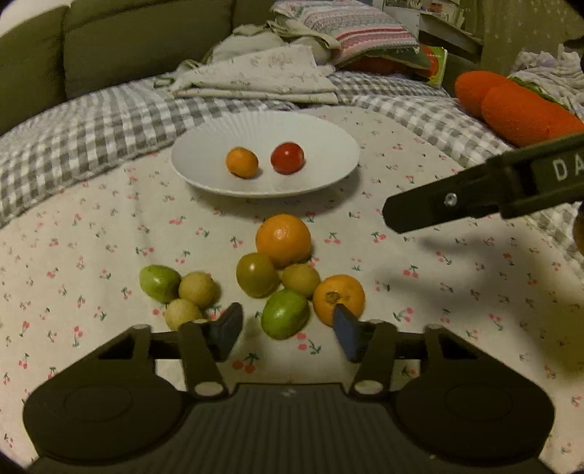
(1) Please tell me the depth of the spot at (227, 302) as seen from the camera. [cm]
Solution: 19.5
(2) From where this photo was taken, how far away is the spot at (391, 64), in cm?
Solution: 62.5
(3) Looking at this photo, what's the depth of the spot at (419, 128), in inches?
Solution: 14.8
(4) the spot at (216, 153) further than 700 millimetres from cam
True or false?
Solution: false
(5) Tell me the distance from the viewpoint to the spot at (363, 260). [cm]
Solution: 22.5
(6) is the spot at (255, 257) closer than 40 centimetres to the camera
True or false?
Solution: true
